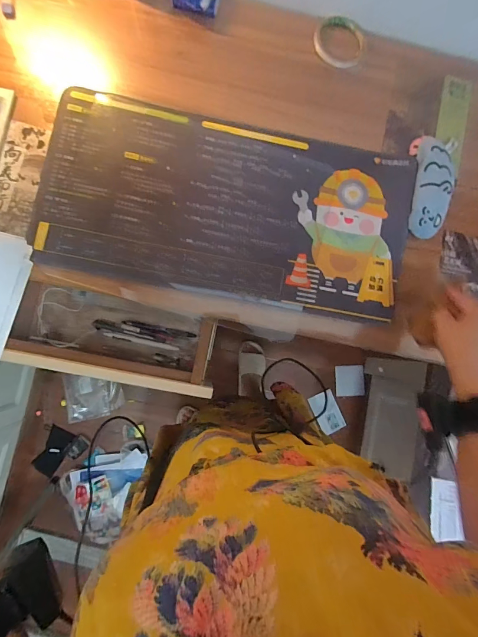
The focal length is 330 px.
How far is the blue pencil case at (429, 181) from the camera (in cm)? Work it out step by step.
Edges: (428, 135), (428, 239)
Physical size ≈ 17.2 cm
Apparent size = 239 − 135 = 104 px
Depth = focal length × physical size ÷ apparent size = 330 × 17.2 ÷ 104 = 54.6 cm
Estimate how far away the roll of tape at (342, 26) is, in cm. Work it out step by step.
Edges: (338, 15), (338, 69)
Physical size ≈ 9.0 cm
Apparent size = 69 − 15 = 54 px
Depth = focal length × physical size ÷ apparent size = 330 × 9.0 ÷ 54 = 55.0 cm
